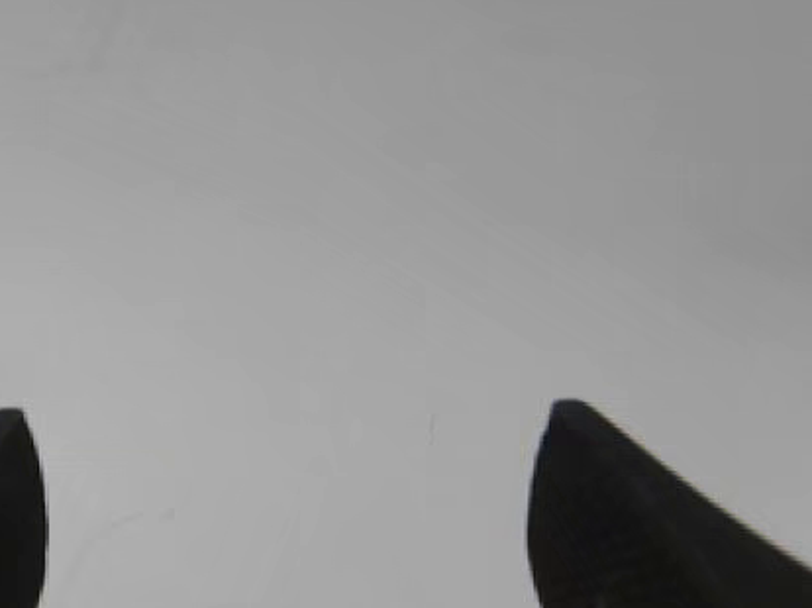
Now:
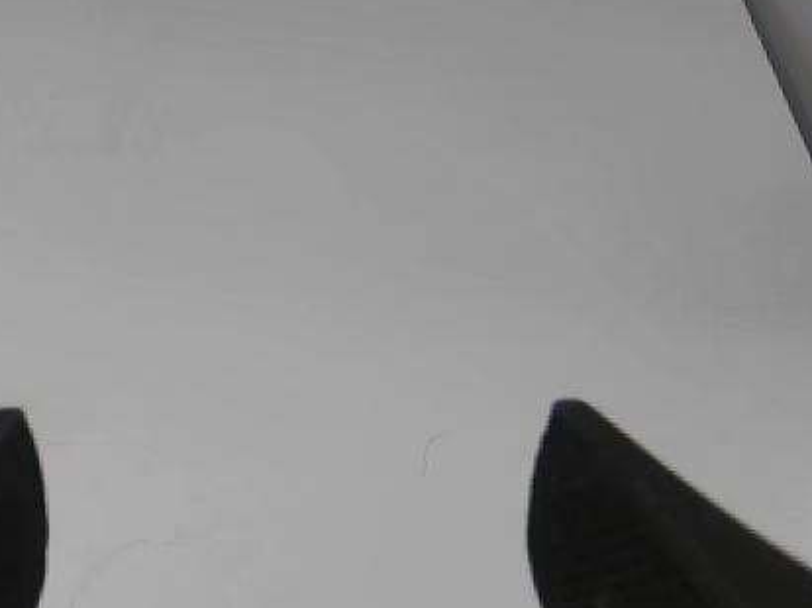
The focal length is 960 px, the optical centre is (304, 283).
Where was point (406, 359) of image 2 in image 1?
[413, 313]
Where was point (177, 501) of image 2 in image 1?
[171, 471]
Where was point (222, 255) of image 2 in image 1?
[217, 195]
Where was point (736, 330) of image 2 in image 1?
[766, 277]
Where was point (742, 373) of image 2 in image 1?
[769, 326]
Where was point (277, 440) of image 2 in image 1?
[275, 404]
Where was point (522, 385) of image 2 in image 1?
[536, 341]
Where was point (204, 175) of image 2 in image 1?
[197, 100]
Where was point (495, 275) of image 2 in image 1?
[510, 216]
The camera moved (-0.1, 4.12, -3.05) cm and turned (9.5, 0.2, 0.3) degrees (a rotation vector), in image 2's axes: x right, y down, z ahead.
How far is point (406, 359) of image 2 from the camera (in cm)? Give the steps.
Match in image 1: (413, 313)
Lens distortion: small
With the camera's turn undone = (413, 313) rotated by (-9.5, -0.2, -0.3) degrees = (412, 474)
Disparity in y = 474 - 359 = 115 px
Pixels from centre = 474 - 283 = 191 px
Depth = (focal length · move down - pixels from centre · move ahead) / disparity = (960 · 4.12 - 191 · (-3.05)) / 115 = (3955.2 - (-582.55)) / 115 = 4537.75 / 115 = 39.5 cm
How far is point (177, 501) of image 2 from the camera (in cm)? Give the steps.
Match in image 1: (171, 471)
Lens distortion: small
With the camera's turn undone = (171, 471) rotated by (-9.5, -0.2, -0.3) degrees = (163, 644)
Disparity in y = 644 - 501 = 143 px
Pixels from centre = 644 - 283 = 361 px
Depth = (focal length · move down - pixels from centre · move ahead) / disparity = (960 · 4.12 - 361 · (-3.05)) / 143 = (3955.2 - (-1101.05)) / 143 = 5056.25 / 143 = 35.4 cm
